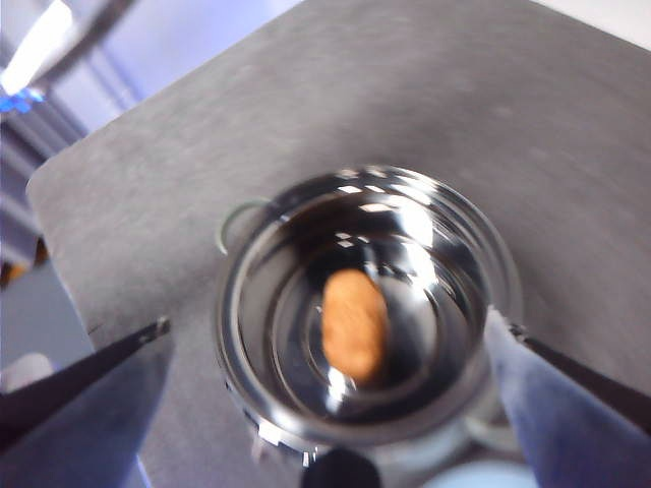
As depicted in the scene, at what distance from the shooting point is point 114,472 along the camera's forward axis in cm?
9.7

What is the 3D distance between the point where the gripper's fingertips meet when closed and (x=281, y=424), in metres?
0.221

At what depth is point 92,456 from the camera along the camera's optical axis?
8.9 cm

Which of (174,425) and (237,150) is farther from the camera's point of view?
(237,150)

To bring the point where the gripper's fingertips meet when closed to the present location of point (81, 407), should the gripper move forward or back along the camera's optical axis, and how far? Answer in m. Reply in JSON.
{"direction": "back", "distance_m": 0.049}

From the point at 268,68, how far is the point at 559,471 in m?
0.737

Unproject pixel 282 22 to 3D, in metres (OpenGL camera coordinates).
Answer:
(-0.089, 0.381, -0.797)

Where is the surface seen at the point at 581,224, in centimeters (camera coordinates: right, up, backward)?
(26.8, 2.0, -49.9)

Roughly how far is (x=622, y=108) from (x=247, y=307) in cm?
51.1

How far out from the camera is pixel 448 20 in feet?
2.351

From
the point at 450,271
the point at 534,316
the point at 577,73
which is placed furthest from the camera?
the point at 577,73

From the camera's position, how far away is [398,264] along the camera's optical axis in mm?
458

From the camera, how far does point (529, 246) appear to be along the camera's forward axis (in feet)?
1.632

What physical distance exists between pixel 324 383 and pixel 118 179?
0.451 meters

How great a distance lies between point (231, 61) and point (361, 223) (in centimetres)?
47.2

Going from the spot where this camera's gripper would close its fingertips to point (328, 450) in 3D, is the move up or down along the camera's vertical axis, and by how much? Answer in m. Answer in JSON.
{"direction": "down", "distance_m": 0.117}

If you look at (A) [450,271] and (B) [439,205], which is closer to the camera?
(B) [439,205]

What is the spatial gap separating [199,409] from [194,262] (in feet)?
0.584

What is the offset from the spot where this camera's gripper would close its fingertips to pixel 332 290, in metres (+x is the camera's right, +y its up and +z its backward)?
(-0.001, -0.016, -0.264)

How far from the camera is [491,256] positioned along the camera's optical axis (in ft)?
1.165

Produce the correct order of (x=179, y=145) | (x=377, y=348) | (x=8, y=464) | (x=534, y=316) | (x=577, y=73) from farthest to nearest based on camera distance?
(x=179, y=145) → (x=577, y=73) → (x=534, y=316) → (x=377, y=348) → (x=8, y=464)

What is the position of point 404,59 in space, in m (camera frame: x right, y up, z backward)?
(0.106, 0.275, -0.690)

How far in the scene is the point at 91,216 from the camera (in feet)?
2.106

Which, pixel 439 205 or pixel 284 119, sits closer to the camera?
pixel 439 205

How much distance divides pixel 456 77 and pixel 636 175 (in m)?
0.265

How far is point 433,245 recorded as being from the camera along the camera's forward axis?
412 mm

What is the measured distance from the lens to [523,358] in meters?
0.109
